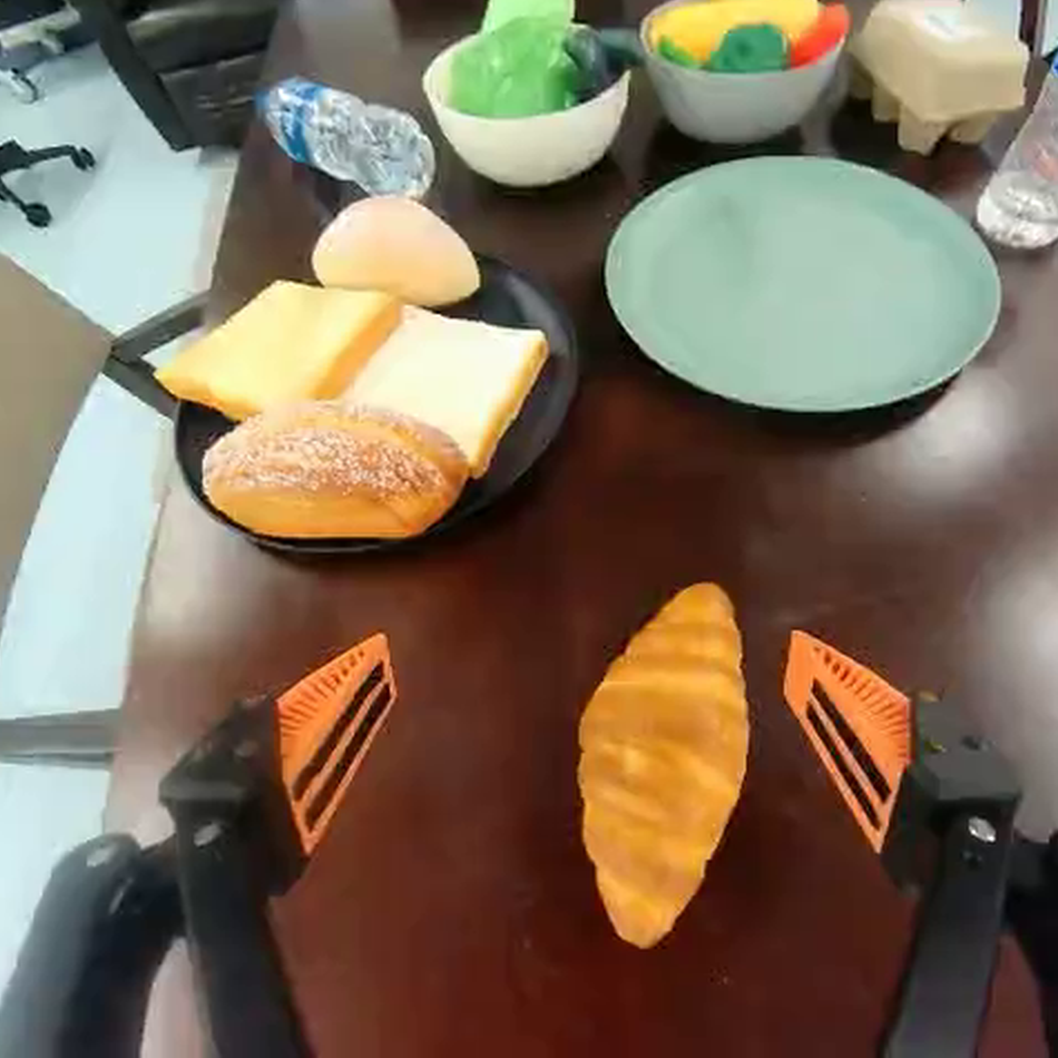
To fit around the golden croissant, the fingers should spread 0.067 m.
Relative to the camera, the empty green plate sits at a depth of 0.368 m.
